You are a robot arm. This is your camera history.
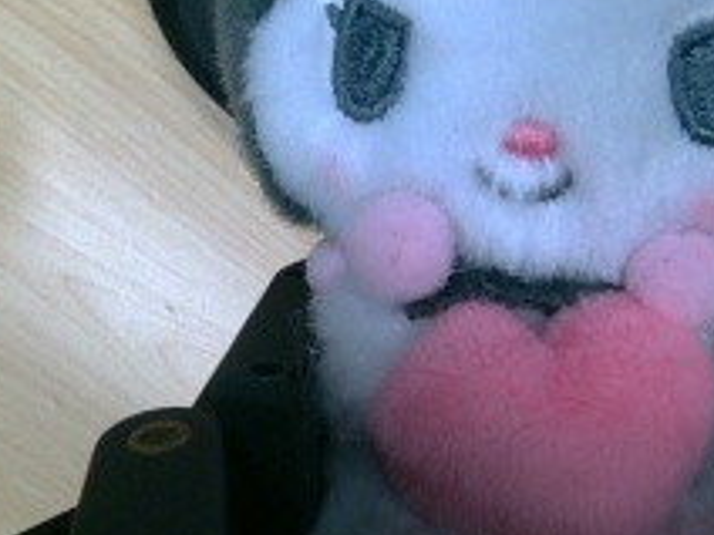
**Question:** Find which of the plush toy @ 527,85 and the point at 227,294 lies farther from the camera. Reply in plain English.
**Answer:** Between the point at 227,294 and the plush toy @ 527,85, the one that lies farther from the camera is the point at 227,294.

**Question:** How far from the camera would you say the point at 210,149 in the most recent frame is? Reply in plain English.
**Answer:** The distance between the lens and the point at 210,149 in the most recent frame is 0.29 m.

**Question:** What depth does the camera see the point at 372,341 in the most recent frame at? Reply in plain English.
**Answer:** The point at 372,341 in the most recent frame appears at a camera distance of 0.08 m.

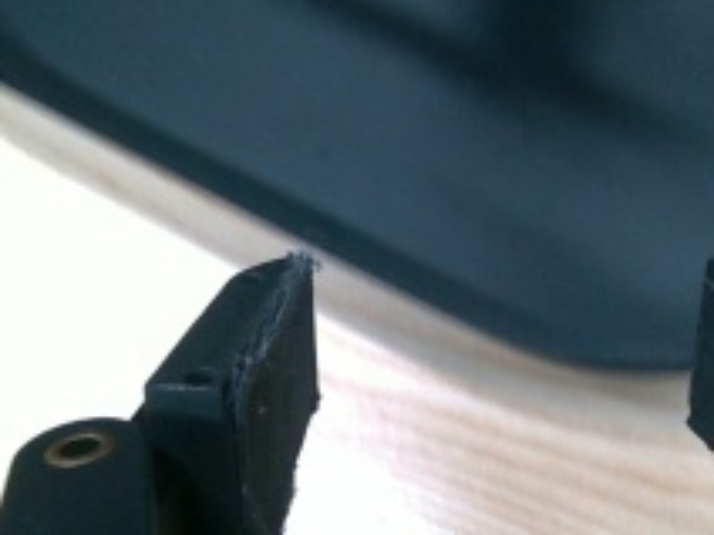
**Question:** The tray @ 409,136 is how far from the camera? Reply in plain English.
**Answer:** The z-distance from the camera to the tray @ 409,136 is 0.19 m.

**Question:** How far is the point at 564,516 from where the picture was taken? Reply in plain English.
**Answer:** The range from the camera to the point at 564,516 is 0.17 m.

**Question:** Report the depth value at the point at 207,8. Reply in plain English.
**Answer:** The point at 207,8 sits 0.21 m from the camera.

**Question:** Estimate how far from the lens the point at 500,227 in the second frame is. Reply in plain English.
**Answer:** The camera sees the point at 500,227 in the second frame at a depth of 0.18 m.

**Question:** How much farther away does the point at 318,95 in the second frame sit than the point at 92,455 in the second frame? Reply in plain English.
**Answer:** The extra depth of the point at 318,95 in the second frame over the point at 92,455 in the second frame is 0.13 m.

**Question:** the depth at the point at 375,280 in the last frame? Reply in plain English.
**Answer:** The distance between the lens and the point at 375,280 in the last frame is 0.19 m.

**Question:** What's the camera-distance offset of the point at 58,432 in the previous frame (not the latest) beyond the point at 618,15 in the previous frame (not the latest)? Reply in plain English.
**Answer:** Taking the point at 618,15 in the previous frame (not the latest) as the reference, the point at 58,432 in the previous frame (not the latest) is farther away by 0.24 m.

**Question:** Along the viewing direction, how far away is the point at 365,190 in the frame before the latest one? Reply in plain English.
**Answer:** The point at 365,190 in the frame before the latest one lies at roughly 0.08 m from the camera.

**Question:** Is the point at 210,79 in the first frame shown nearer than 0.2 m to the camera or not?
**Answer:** nope

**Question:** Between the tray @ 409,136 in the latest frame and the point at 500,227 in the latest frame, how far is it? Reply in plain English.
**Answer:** In the real scene, the point at 500,227 in the latest frame and the tray @ 409,136 in the latest frame are separated by 0.03 m, point to point.

